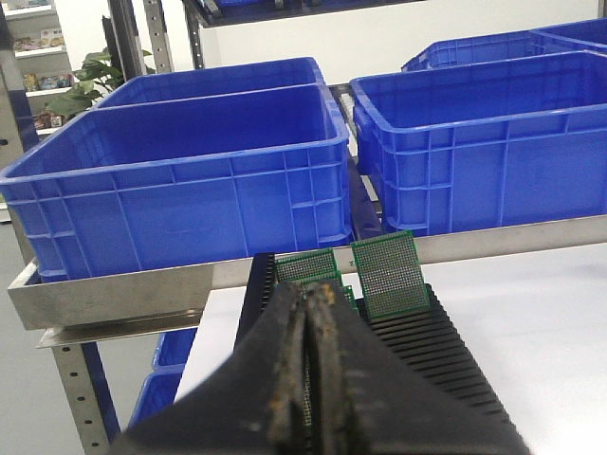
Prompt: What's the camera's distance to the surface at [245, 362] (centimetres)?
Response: 8.2 centimetres from the camera.

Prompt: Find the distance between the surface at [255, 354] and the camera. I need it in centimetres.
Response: The camera is 8.6 centimetres from the surface at [255, 354].

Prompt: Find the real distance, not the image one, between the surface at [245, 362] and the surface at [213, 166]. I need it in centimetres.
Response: The distance is about 47.4 centimetres.

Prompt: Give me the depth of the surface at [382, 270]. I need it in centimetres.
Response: It's about 44.3 centimetres away.

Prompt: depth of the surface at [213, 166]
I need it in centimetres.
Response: I'd say 54.1 centimetres.

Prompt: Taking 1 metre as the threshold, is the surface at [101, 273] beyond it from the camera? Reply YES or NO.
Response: NO

